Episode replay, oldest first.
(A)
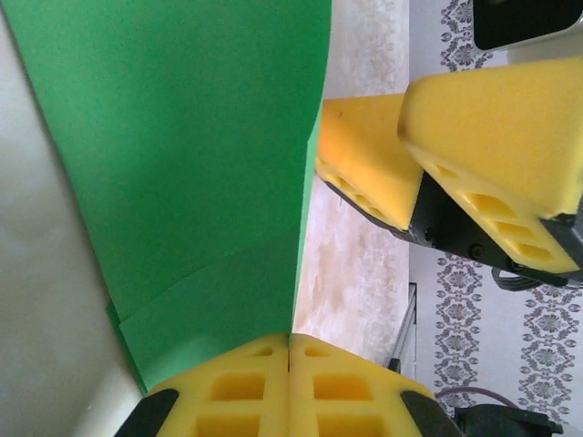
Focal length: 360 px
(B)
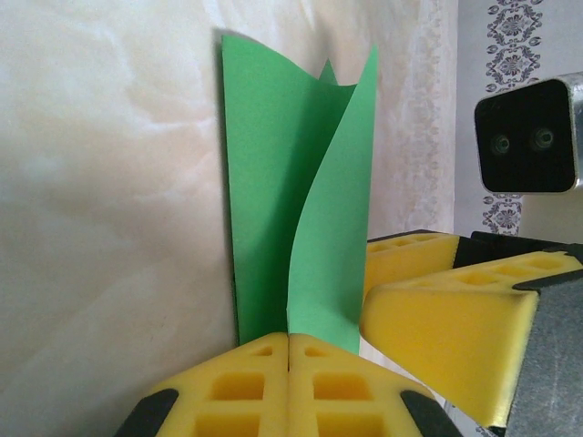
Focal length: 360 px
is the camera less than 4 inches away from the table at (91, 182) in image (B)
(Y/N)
Y
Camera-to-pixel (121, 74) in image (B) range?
about 2.6 inches
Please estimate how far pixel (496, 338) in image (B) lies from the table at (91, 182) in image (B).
about 3.6 inches
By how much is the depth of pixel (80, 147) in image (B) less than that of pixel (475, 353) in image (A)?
21.8 inches
